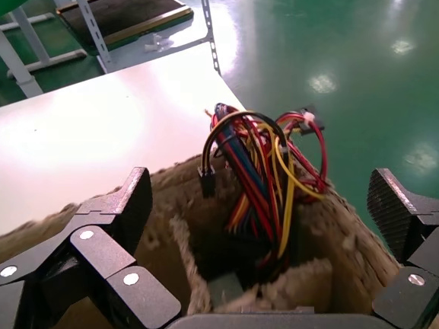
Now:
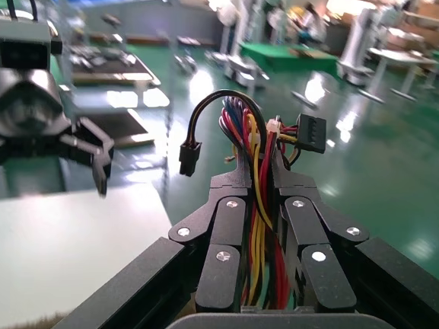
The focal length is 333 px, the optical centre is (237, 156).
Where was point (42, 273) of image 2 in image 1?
[80, 166]
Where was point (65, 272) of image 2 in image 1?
[108, 161]
